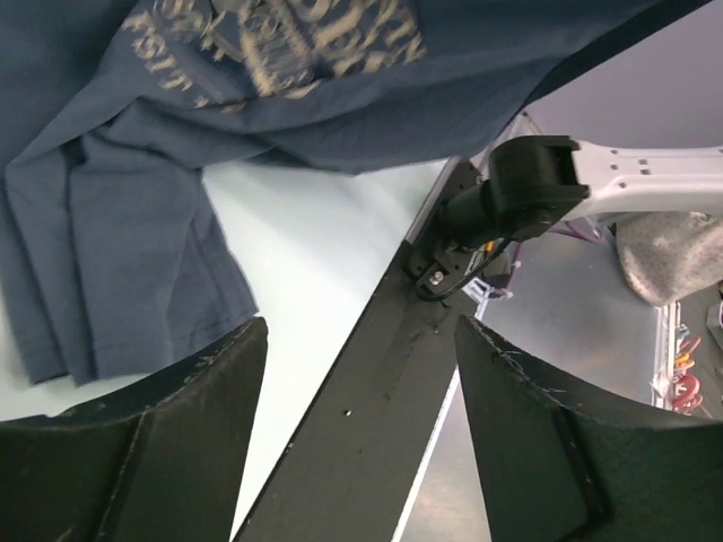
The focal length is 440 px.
Q1. When you look at this photo, can you tell me which of the two, the spot at pixel (142, 132) or the spot at pixel (497, 464), is positioned farther away from the camera that took it? Use a full sentence.
A1. Between the spot at pixel (497, 464) and the spot at pixel (142, 132), the one that lies farther from the camera is the spot at pixel (142, 132).

Q2. i need the depth for the spot at pixel (137, 521)
Use a full sentence.
A2. The spot at pixel (137, 521) appears at a camera distance of 70 millimetres.

Q3. which is deeper the spot at pixel (287, 52) or the spot at pixel (399, 267)
Use a full sentence.
A3. Seen from the camera, of the spot at pixel (287, 52) and the spot at pixel (399, 267) the further one is the spot at pixel (399, 267).

Q4. Is the spot at pixel (63, 75) nearer the camera than the spot at pixel (626, 525), or is it the reverse? Use a full sentence.
A4. Of the spot at pixel (63, 75) and the spot at pixel (626, 525), nearest the camera position is the spot at pixel (626, 525).

Q5. distance between the spot at pixel (399, 267) and the spot at pixel (497, 464)? Use a full sentence.
A5. The actual distance between the spot at pixel (399, 267) and the spot at pixel (497, 464) is close to 345 millimetres.

